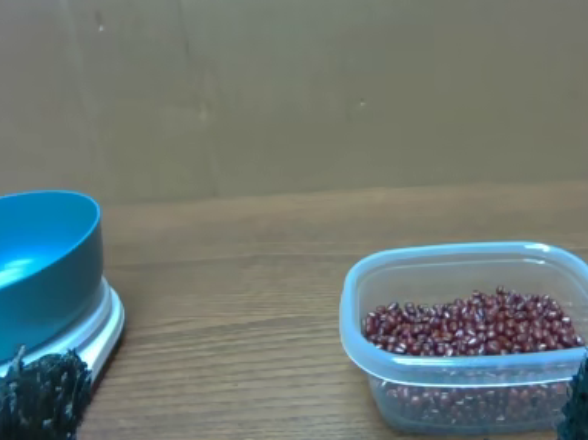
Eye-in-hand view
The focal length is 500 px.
Could you check if the surface at [169, 407] is closer to the camera than 10cm?
Answer:
No
Locate the white scale and estimate the distance from the camera (cm). If it isn't there, say "N/A".
Answer:
[92, 339], 38.3cm
